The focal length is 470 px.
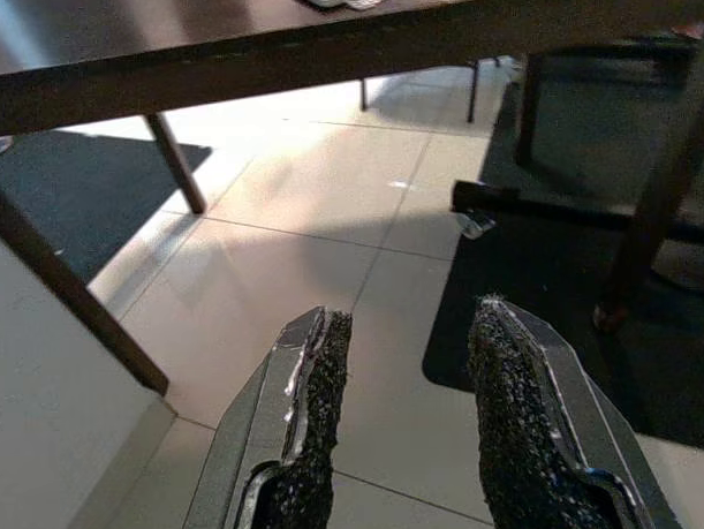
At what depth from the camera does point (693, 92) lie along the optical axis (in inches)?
24.56

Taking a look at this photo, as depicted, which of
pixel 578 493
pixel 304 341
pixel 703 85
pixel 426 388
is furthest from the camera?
pixel 426 388

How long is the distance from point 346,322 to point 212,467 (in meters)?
0.05

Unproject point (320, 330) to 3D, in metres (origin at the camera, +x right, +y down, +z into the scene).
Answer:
(-0.006, 0.013, 0.093)

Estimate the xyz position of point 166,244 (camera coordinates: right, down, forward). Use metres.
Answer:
(-0.537, -0.056, 1.358)

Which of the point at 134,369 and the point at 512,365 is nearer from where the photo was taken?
the point at 512,365

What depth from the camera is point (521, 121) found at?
4.122 ft

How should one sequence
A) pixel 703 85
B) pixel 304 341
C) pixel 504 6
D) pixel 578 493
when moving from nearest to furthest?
pixel 578 493 < pixel 304 341 < pixel 504 6 < pixel 703 85

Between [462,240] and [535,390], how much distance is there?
111.9 centimetres

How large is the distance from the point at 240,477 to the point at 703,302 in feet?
3.75

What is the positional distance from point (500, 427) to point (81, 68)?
0.55 meters

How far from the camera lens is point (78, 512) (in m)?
0.78

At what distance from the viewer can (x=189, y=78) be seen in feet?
1.62

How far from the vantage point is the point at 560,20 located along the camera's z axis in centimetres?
46.6

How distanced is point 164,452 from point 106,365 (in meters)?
0.23

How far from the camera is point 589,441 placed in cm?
6.5

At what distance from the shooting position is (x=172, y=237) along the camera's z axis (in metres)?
1.38

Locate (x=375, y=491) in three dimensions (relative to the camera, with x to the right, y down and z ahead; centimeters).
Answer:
(3.9, 38.7, 79.4)

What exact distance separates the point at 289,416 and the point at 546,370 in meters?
0.04

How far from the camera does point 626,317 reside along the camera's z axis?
90.6 centimetres

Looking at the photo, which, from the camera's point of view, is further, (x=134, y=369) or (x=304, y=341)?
(x=134, y=369)

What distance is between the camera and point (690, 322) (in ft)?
3.00

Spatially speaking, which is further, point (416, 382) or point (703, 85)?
point (416, 382)
